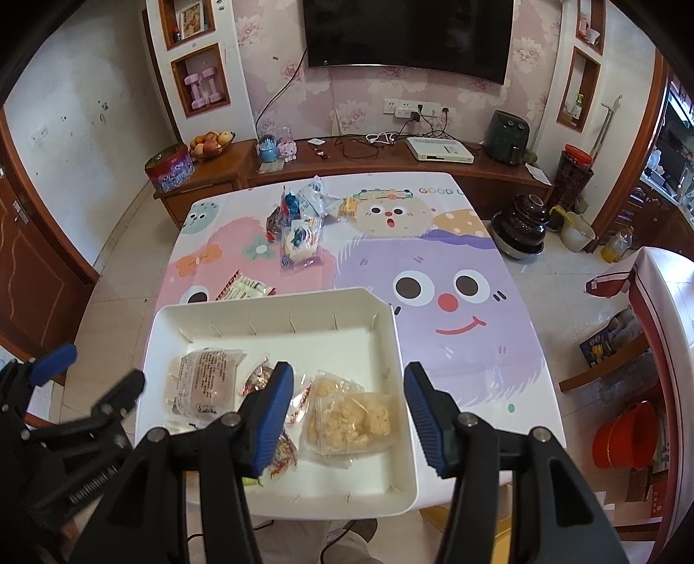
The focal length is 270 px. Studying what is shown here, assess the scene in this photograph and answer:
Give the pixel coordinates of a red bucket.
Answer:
[625, 437]

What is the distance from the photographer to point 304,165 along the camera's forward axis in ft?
3.886

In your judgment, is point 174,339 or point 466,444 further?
point 174,339

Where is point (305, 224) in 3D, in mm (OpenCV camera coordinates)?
(-72, -125, 427)

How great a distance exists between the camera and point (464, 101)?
1133mm

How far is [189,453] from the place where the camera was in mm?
65

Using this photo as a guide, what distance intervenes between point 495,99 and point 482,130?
24.6cm

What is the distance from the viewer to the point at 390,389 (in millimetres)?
295

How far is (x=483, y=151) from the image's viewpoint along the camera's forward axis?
1.291 metres

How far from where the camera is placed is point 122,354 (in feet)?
3.436

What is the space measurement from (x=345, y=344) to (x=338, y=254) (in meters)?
0.165

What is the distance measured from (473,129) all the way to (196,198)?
1.652 meters

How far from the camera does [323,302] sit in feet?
1.057

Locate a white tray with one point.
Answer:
(278, 303)

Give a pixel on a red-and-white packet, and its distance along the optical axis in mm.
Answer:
[243,288], 404 mm

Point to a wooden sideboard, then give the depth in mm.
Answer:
(347, 165), 1165 mm

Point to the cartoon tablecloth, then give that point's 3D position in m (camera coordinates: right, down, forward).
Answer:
(456, 269), at (0.184, -0.050, 0.423)

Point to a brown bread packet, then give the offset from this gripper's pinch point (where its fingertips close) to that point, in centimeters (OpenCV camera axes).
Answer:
(204, 382), offset (-18.0, 6.7, 15.5)

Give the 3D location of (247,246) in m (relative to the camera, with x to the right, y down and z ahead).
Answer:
(-0.192, -0.099, 0.473)

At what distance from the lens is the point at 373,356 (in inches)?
13.66

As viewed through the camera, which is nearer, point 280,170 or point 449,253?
point 449,253

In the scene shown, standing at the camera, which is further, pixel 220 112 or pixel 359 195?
pixel 220 112

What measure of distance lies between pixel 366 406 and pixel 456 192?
51.1cm
